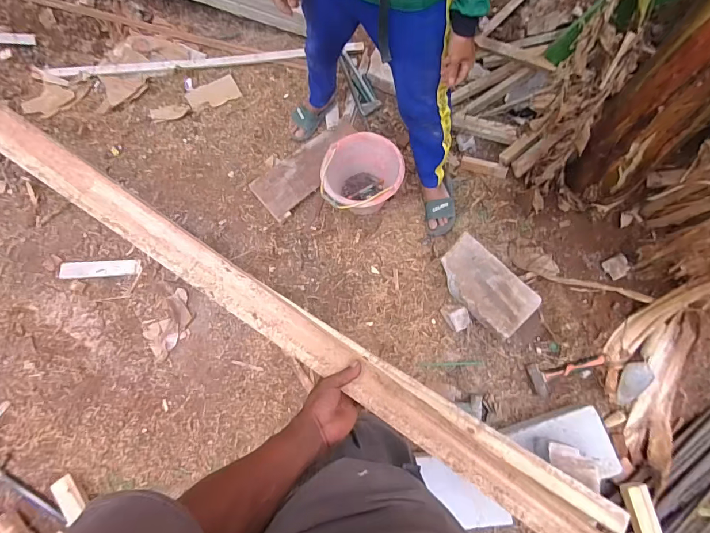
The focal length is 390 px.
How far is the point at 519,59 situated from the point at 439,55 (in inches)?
36.83

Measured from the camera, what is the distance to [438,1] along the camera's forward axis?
2.899 ft

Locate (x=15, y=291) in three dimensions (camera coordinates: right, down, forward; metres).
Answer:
(-1.340, 0.099, 1.528)

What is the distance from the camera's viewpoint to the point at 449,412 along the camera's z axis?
1.174m

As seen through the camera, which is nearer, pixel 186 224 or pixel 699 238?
pixel 699 238

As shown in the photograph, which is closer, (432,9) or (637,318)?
(432,9)

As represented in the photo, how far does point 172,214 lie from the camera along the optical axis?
160.5 centimetres

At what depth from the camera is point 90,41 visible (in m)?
1.967

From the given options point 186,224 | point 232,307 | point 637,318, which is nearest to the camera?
point 232,307

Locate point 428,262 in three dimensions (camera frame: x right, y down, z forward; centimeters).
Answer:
(29.1, -1.7, 153.7)

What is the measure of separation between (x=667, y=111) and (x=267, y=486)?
122.8 centimetres

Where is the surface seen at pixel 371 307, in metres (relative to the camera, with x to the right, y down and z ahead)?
(0.065, 0.157, 1.475)

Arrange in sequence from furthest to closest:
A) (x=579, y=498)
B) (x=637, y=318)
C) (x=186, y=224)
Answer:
(x=186, y=224)
(x=637, y=318)
(x=579, y=498)

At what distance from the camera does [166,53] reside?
1928 mm

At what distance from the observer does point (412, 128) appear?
1264 mm

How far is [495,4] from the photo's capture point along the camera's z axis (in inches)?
79.17

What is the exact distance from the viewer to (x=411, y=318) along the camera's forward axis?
1.465m

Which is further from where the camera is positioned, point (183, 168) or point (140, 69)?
point (140, 69)

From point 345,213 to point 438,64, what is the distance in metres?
0.700

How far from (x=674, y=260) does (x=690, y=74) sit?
0.447 metres

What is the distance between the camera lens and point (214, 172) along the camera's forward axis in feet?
5.538

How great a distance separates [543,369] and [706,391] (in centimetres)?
54.7

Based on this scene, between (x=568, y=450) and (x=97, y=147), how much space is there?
2158 millimetres
